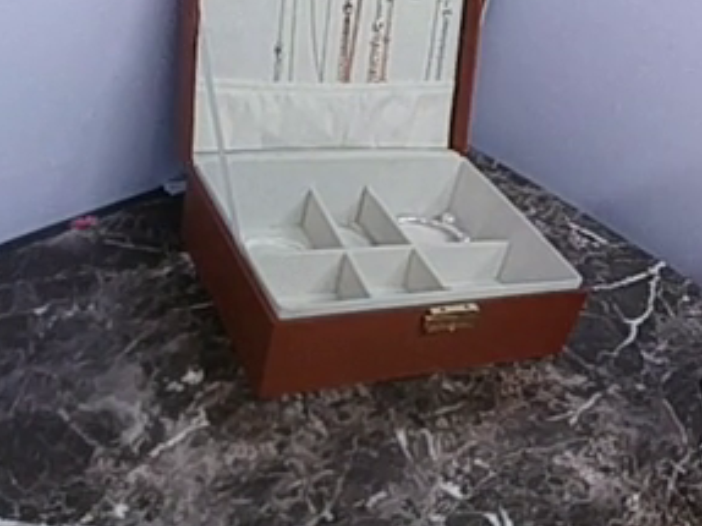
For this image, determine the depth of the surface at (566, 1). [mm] 813
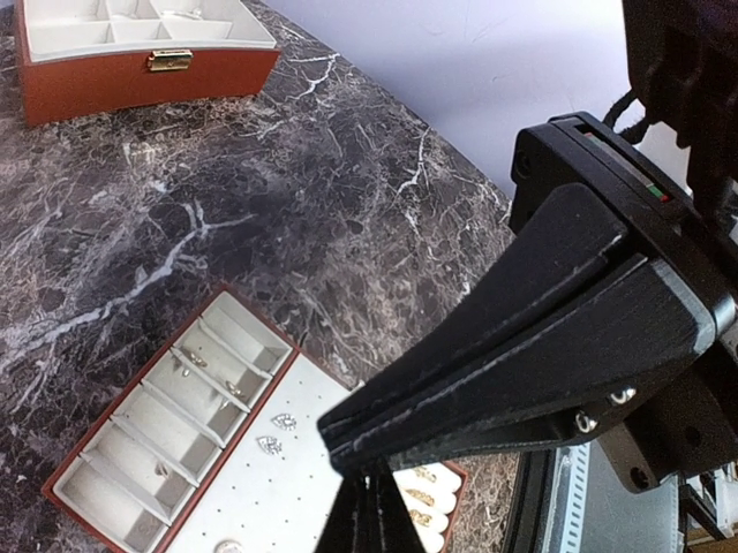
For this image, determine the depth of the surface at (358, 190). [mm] 377
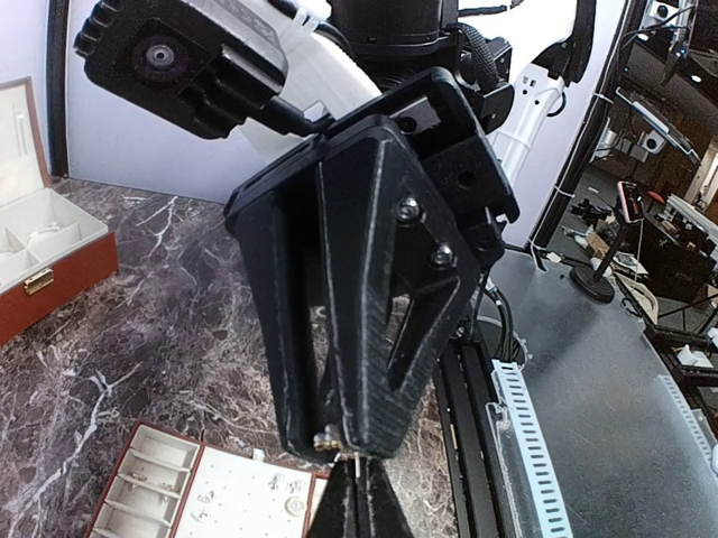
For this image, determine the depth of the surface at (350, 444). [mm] 77
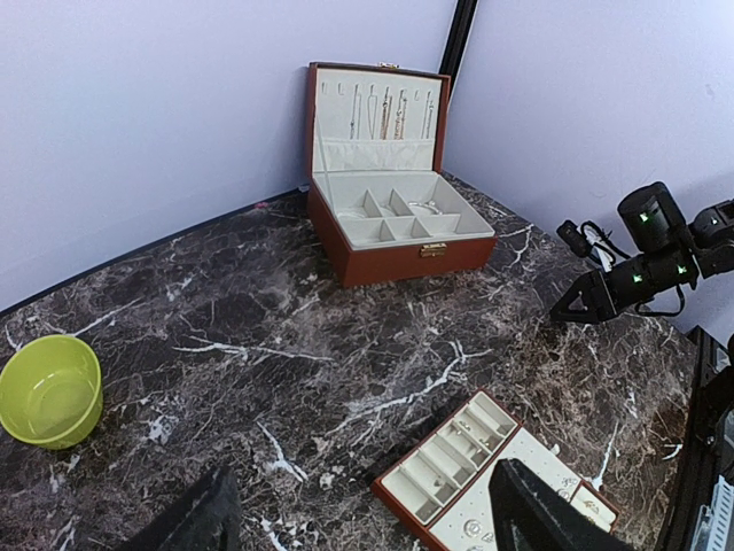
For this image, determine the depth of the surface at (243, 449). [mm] 317
